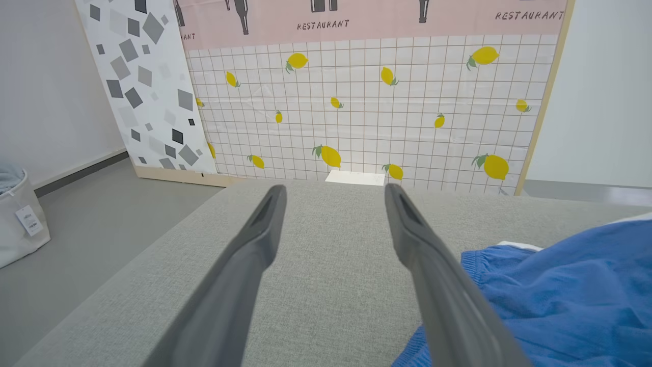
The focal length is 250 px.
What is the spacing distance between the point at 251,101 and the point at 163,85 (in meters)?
0.43

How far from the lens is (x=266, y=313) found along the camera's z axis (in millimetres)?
241

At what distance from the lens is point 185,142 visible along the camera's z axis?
1.19m

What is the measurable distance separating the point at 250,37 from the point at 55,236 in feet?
3.70

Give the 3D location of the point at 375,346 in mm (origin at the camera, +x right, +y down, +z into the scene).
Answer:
(45, 146, 207)

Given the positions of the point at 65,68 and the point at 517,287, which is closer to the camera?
the point at 517,287

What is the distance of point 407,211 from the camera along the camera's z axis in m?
0.10

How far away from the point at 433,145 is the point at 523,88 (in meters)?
0.30

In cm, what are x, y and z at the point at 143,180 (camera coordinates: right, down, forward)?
(-100.8, 3.6, 139.4)

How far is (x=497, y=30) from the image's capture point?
68.8cm

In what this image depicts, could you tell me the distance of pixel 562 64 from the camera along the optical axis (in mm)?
803

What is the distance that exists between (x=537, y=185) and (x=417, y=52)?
766 millimetres

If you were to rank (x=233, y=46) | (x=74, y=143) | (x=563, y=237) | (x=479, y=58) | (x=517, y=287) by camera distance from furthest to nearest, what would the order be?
(x=74, y=143), (x=233, y=46), (x=479, y=58), (x=563, y=237), (x=517, y=287)

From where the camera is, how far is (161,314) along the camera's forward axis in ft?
0.83

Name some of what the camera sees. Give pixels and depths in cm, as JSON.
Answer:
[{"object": "gathered waistband", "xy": [479, 260], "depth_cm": 27.1}]

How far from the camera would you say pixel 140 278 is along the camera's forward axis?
308 mm

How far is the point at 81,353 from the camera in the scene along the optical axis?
0.23 meters

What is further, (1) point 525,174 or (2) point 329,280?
(1) point 525,174
